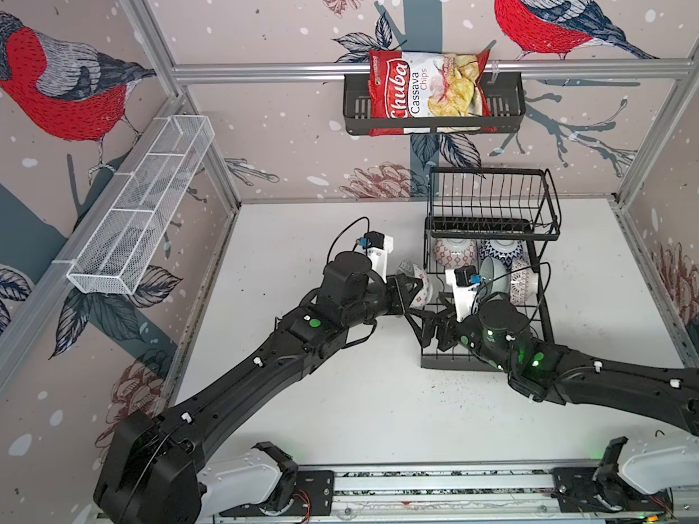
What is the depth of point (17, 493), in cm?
59.0
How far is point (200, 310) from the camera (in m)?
1.057
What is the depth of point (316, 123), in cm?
107.7
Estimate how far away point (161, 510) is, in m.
0.388
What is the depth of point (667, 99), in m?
1.012
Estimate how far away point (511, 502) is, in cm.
73.9
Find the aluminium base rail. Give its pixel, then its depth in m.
(420, 494), 0.759 m
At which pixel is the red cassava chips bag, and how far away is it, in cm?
(402, 85), 88.3 cm
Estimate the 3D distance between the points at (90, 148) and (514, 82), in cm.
87.4
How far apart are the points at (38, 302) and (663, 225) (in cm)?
133.7
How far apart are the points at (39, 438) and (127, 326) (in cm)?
23.3
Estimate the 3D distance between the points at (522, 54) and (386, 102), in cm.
34.8
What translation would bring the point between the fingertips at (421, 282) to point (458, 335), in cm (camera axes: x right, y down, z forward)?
6.1, 8.2, -7.9
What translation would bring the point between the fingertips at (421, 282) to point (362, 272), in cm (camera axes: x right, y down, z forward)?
-9.1, -3.6, -18.1
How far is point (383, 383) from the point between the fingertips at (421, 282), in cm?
26.8
